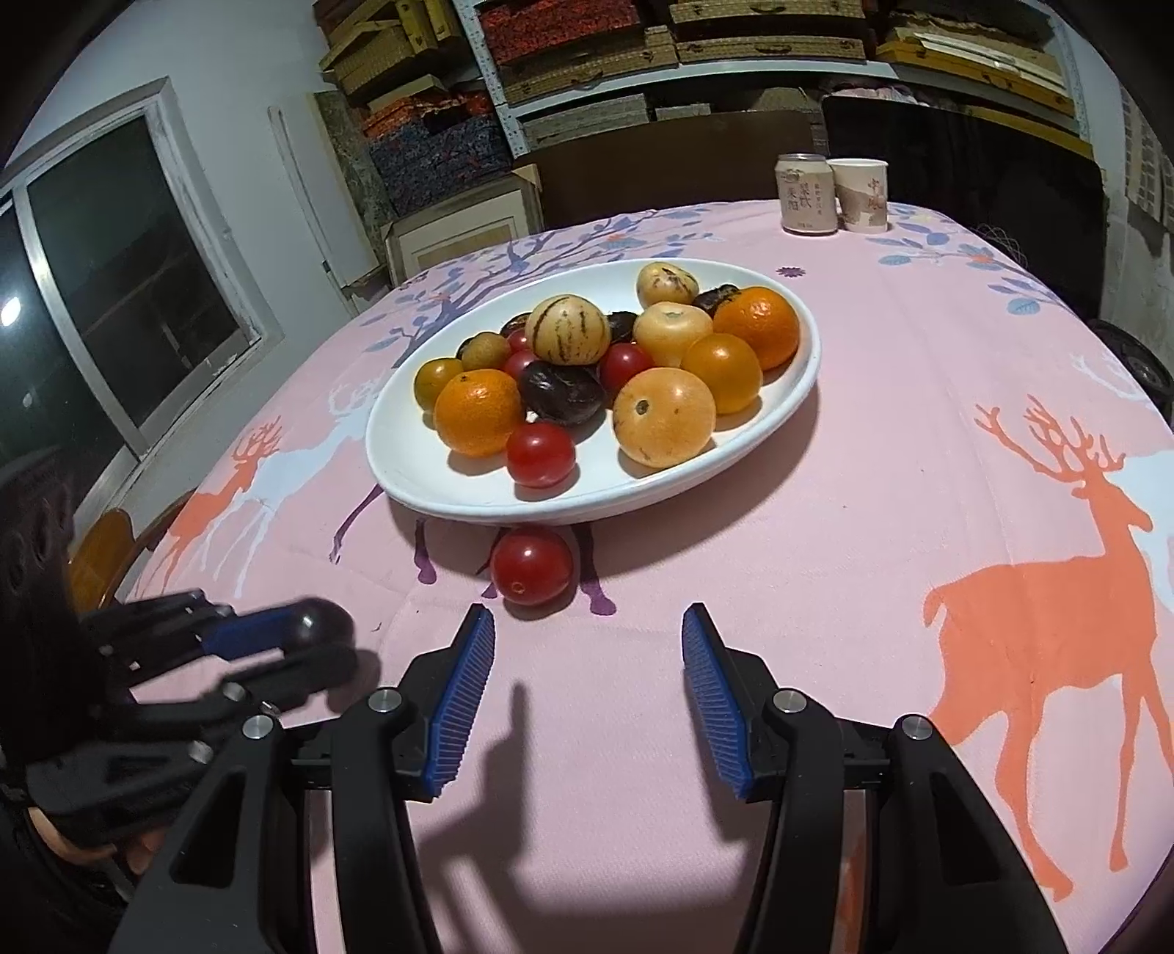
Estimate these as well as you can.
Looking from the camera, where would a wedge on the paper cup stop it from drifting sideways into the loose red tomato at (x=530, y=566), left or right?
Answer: left
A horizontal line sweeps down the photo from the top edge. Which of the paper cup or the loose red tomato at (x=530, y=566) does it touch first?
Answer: the paper cup
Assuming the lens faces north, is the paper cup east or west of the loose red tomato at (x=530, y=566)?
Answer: east
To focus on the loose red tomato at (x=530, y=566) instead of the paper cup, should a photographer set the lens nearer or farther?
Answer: nearer
